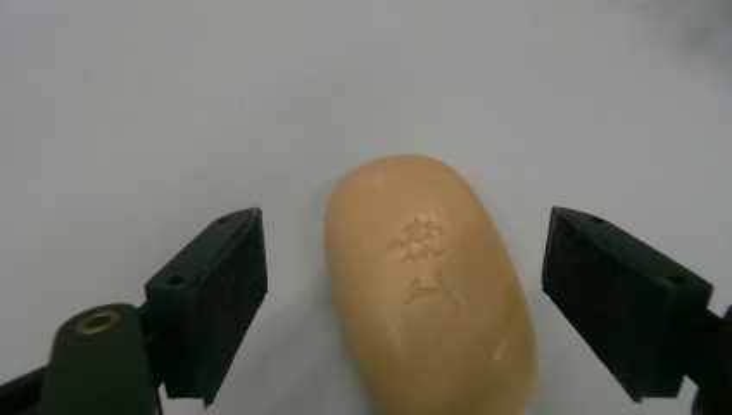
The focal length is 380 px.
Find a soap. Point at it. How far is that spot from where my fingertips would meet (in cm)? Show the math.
Where the fingertips would meet: at (398, 232), depth ≈ 11.4 cm
Soap: at (434, 308), depth ≈ 10.6 cm
Forward = object depth − fingertip depth = 10.6 − 11.4 = -0.8 cm
Right of the fingertips ≈ 1.0 cm
Down from the fingertips ≈ 2.1 cm
Straight-line distance = √(forward² + right² + down²) = √((-0.8)² + 1.0² + 2.1²) = 2.5 cm
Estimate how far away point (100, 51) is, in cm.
18.7
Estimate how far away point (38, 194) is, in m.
0.153
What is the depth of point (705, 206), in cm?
14.7
